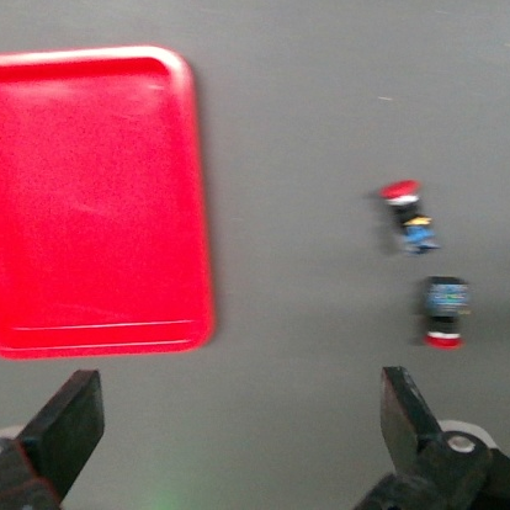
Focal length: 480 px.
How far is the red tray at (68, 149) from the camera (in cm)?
52.8
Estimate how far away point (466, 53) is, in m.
0.505
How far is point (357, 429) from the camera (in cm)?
59.5
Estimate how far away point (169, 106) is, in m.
0.513
